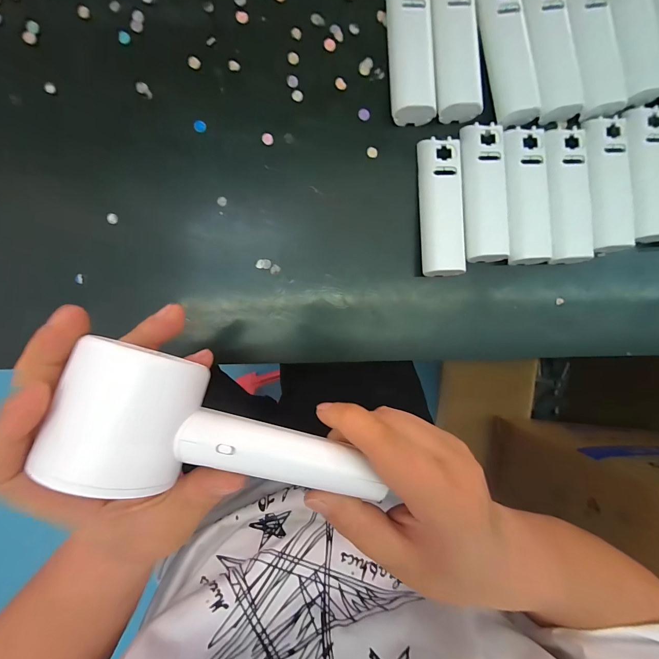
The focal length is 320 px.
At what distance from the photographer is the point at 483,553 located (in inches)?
5.97

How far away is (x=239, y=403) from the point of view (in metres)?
0.459

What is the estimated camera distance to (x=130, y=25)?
9.81 inches

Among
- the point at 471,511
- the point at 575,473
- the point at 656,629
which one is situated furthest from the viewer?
the point at 575,473

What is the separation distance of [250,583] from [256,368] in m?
0.784

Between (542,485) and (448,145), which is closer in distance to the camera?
(448,145)

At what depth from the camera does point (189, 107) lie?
0.828ft

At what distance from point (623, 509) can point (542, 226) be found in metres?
0.349

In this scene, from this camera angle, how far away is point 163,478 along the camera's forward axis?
0.422ft

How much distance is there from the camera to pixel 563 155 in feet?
0.858

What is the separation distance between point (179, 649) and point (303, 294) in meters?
0.263

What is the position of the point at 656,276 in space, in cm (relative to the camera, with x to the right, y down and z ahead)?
(28.6, -4.5, 29.0)

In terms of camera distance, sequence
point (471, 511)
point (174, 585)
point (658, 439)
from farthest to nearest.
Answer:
1. point (658, 439)
2. point (174, 585)
3. point (471, 511)

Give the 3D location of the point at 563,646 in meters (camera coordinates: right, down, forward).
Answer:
(0.166, 0.226, 0.219)

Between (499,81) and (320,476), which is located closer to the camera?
(320,476)

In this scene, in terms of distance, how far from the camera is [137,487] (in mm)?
122

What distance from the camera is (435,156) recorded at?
253mm

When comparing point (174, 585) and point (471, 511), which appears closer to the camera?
point (471, 511)

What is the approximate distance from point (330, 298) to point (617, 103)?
26.5 cm

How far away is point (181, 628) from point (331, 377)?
11.82 inches

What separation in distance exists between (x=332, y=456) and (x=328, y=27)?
0.311 meters

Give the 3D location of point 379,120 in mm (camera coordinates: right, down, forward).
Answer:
(39, -163, 263)

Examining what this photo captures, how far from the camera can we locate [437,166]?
253mm
